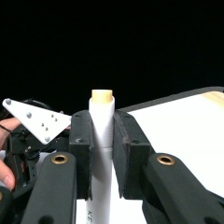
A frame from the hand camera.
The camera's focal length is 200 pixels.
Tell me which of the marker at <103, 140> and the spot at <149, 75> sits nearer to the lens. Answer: marker at <103, 140>
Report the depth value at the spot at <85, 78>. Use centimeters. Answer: 103
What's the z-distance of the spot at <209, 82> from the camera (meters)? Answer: 1.43
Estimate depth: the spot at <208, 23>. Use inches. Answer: 47
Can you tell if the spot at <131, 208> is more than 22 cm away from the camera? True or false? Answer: True
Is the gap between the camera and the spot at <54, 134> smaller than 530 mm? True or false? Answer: True
